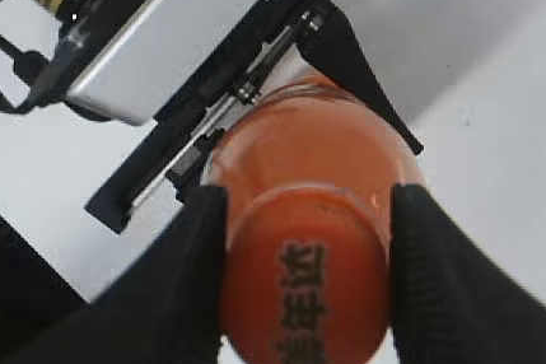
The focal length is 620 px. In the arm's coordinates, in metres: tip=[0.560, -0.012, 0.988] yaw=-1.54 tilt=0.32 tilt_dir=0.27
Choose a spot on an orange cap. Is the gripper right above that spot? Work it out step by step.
Orange cap: at (304, 294)
Going straight down, the gripper lands at: (311, 235)
Offset right in the picture ~ 0.000 m
Offset up in the picture ~ -0.004 m
Picture right, in the arm's axes = (cos(yaw), sin(yaw)) = (cos(-1.54), sin(-1.54)) = (0.031, -1.000)
Picture up, in the arm's axes = (-sin(yaw), cos(yaw)) = (1.000, 0.031)
Move = offset right * picture right + offset up * picture up = 0.000 * (0.031, -1.000) + (-0.004) * (1.000, 0.031) = (-0.004, 0.000) m
Goal = tip + move = (0.560, -0.012) + (-0.004, 0.000) = (0.556, -0.012) m
Length of the move = sqrt((-0.004)**2 + 0.000**2) = 0.004 m
Lined up (within 0.02 m)? 0.004 < 0.02, so yes
